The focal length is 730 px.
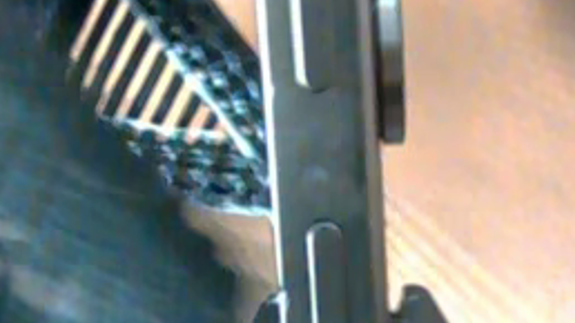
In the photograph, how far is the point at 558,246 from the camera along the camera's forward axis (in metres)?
0.18

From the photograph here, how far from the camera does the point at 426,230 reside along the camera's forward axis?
23.0 cm

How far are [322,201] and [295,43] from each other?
14 millimetres

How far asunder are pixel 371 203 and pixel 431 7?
0.21 meters

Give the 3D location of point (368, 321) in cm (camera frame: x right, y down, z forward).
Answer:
(0.7, 1.4, 6.7)

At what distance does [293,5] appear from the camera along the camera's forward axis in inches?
2.47

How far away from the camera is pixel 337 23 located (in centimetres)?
6.3

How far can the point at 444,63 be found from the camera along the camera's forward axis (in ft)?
0.81

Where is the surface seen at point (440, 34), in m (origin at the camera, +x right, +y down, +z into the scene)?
(0.055, -0.045, 0.253)

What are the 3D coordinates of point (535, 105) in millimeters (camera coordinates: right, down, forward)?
(72, -16, 205)

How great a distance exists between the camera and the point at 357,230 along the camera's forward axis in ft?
0.21

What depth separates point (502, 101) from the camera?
21.7 cm

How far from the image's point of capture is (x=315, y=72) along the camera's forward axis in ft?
0.21

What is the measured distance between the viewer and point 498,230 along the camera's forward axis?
0.20 meters
